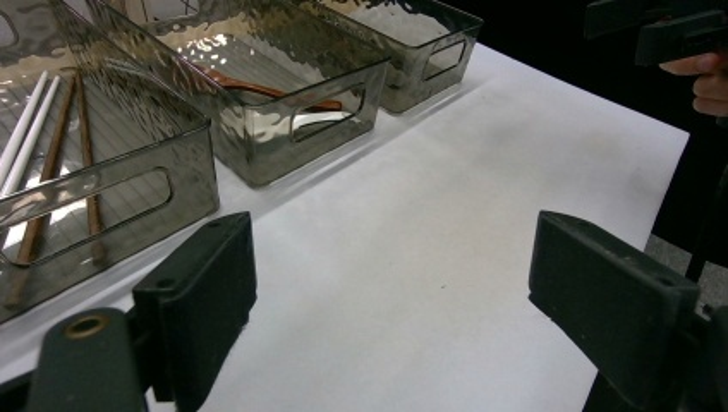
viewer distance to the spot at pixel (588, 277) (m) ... 0.076
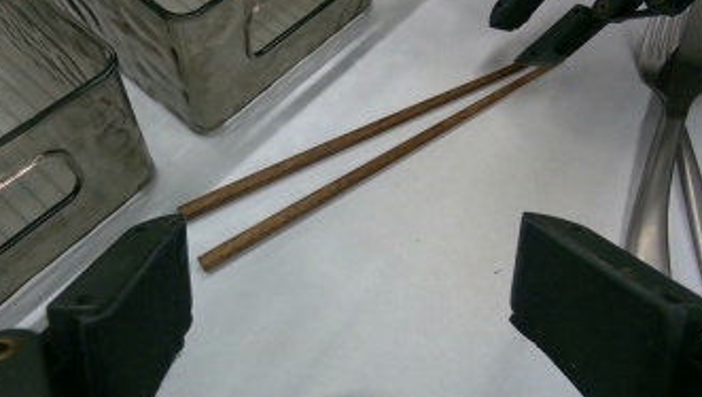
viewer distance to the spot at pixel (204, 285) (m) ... 0.199
